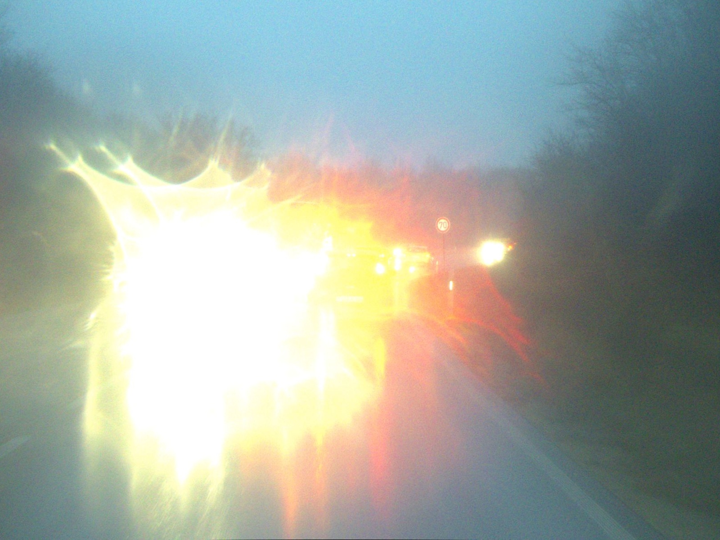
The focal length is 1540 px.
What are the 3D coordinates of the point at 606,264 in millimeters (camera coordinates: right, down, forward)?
(6042, -126, 37969)

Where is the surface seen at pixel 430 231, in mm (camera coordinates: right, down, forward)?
(3345, -1808, 73503)

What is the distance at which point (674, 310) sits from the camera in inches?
1193

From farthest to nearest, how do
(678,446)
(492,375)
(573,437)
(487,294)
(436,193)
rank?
(436,193)
(487,294)
(492,375)
(573,437)
(678,446)

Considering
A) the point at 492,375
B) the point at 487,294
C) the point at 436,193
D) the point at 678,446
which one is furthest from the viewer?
the point at 436,193

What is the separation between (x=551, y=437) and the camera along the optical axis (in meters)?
12.8

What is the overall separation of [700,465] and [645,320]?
23.5 metres

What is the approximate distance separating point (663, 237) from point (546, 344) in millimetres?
8429

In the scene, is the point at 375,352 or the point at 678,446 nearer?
the point at 678,446

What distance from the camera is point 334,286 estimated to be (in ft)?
94.2

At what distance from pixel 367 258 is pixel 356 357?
6.15 feet

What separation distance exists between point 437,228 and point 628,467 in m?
62.4

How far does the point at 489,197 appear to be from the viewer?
240 ft

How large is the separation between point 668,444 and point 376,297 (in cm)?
1697

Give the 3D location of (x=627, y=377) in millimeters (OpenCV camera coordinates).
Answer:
(3044, 1213, 17607)

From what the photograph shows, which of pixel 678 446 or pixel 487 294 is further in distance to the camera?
pixel 487 294

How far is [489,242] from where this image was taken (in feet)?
240

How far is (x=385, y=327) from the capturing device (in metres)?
28.6

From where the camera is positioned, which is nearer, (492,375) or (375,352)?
(492,375)

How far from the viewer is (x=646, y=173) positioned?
127 feet

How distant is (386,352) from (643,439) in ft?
54.4

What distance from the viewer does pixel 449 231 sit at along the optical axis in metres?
73.4

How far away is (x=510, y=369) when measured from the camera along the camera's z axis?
19.6m
